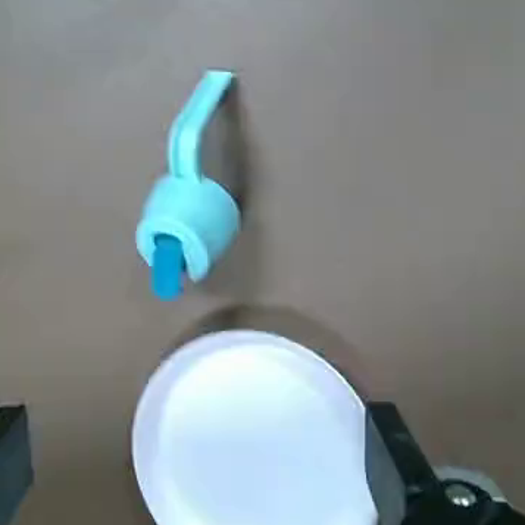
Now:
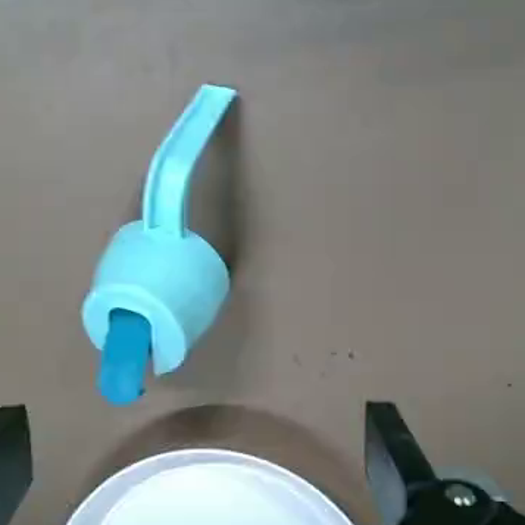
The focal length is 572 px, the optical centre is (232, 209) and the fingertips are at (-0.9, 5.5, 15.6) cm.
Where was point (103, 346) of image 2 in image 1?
[151, 260]
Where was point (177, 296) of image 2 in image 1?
[199, 223]
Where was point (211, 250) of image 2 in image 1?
[221, 190]
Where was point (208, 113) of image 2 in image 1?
[211, 91]
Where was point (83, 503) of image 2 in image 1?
[151, 383]
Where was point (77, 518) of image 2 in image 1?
[148, 396]
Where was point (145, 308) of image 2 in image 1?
[177, 231]
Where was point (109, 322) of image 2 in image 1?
[154, 244]
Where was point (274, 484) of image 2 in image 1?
[293, 357]
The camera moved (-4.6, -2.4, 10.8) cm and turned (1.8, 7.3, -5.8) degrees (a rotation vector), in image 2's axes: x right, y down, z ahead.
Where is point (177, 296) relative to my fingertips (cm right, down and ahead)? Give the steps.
Same point in image 1: (199, 223)
Lens distortion: small
With the camera's turn undone = (199, 223) rotated by (-1.8, -7.3, 5.8) degrees = (123, 234)
Shift in y = 234 - 296 = -62 px
Pixels from centre = 234 - 209 = 25 px
Depth = (focal length * move down - pixels from centre * move ahead) / shift = (572 * (-2.4) - 25 * 10.8) / (-62) = (-1372.8 - 270) / (-62) = -1642.8 / (-62) = 26.5 cm
Right of the camera = (x - centre x) * depth / focal length = (177 - 232) * 26.5 / 572 = -2.5 cm
Down from the camera = (y - centre y) * depth / focal length = (296 - 209) * 26.5 / 572 = 4.0 cm
Offset = (right, down, depth) - fingertips = (-2.5, 4.0, 26.5) - (-0.9, 5.5, 15.6) = (-1.6, -1.5, 10.9) cm
Between the fingers? no
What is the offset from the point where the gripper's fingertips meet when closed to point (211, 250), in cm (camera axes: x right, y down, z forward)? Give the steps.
Same point in image 1: (221, 190)
Lens distortion: small
With the camera's turn undone = (221, 190) rotated by (-1.8, -7.3, 5.8) degrees = (149, 203)
Shift in x = 149 - 211 = -62 px
Pixels from centre = 149 - 232 = -83 px
Depth = (focal length * move right - pixels from centre * move ahead) / shift = (572 * (-4.6) - (-83) * 10.8) / (-62) = (-2631.2 - (-896.4)) / (-62) = -1734.8 / (-62) = 28.0 cm
Right of the camera = (x - centre x) * depth / focal length = (211 - 232) * 28.0 / 572 = -1.0 cm
Down from the camera = (y - centre y) * depth / focal length = (250 - 209) * 28.0 / 572 = 2.0 cm
Offset = (right, down, depth) - fingertips = (-1.0, 2.0, 28.0) - (-0.9, 5.5, 15.6) = (-0.1, -3.5, 12.4) cm
Between the fingers? no
